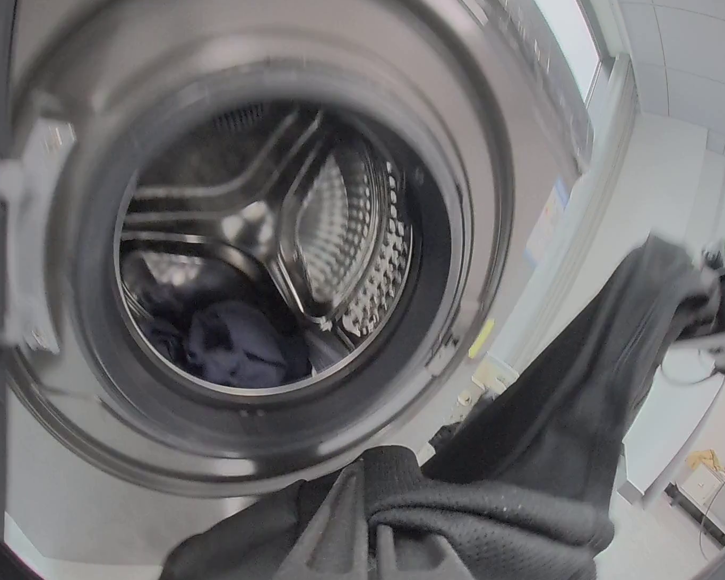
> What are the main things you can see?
front-loading washing machine, dark clothes, gripper fingers
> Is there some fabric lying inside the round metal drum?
Yes, dark blue fabric is lying at the bottom of the drum.
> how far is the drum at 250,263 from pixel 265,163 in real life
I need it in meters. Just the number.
0.163
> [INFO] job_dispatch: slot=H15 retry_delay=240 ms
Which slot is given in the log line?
H15
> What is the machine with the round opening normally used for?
washing clothes
